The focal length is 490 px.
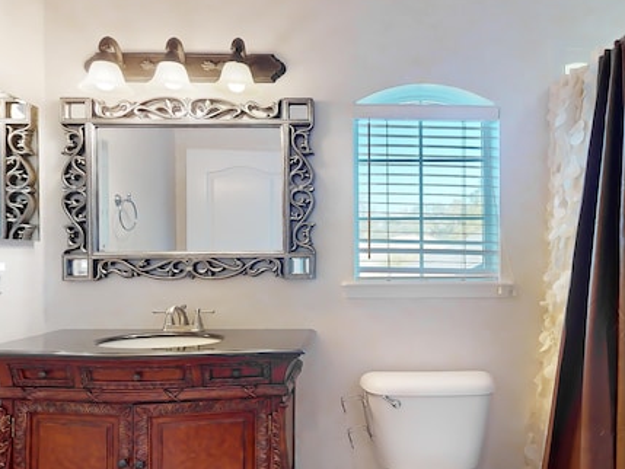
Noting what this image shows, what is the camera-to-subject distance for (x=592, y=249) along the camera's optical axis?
4.96 feet

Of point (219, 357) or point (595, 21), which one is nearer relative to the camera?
point (219, 357)

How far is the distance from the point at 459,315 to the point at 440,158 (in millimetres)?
684

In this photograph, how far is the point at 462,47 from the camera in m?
2.08

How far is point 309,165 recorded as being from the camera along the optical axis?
2091mm

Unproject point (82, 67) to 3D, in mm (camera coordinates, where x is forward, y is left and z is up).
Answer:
(2236, 952, 696)

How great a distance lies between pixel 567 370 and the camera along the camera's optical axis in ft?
5.10

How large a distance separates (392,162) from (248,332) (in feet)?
3.07

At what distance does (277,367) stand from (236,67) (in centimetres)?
118

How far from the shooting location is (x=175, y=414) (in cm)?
165

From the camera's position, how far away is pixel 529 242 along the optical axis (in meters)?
2.01

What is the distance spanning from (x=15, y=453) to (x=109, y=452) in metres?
0.32

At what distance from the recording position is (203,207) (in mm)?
2127

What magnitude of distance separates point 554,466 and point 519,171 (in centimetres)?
117

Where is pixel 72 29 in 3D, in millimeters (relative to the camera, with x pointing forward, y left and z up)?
(2236, 988, 850)

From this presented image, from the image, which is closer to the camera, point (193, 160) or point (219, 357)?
point (219, 357)

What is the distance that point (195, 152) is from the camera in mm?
2147

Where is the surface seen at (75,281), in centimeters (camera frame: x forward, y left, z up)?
(219, 98, -20)

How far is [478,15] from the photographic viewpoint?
2.08m

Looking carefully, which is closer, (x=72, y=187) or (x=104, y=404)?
(x=104, y=404)

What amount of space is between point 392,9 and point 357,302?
1255 mm
